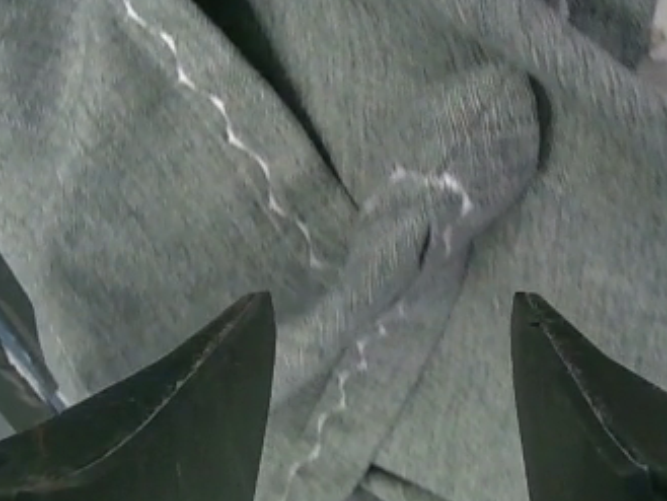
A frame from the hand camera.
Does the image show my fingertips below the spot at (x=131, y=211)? yes
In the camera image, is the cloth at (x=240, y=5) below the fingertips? no
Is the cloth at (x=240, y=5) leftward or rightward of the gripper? left
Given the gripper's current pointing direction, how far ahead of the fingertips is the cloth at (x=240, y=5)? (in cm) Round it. roughly 10 cm
